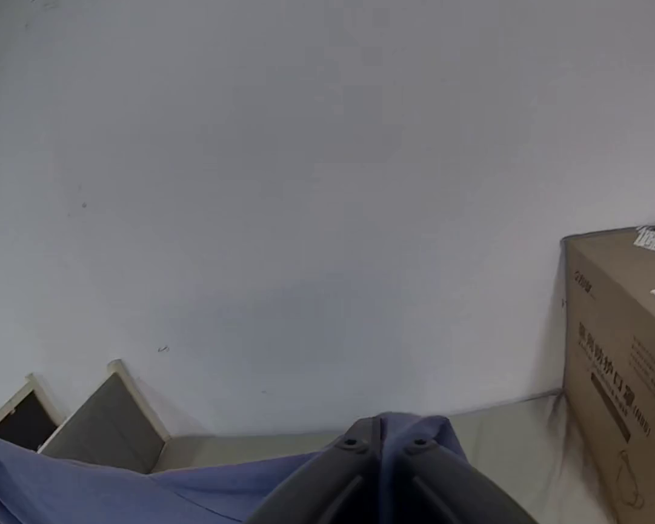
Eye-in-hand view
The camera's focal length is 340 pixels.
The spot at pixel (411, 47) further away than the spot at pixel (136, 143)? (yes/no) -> no
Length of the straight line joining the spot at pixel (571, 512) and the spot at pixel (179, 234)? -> 48.0 inches
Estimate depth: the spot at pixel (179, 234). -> 36.6 inches
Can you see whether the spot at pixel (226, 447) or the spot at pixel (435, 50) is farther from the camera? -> the spot at pixel (226, 447)
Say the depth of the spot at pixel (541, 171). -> 26.6 inches
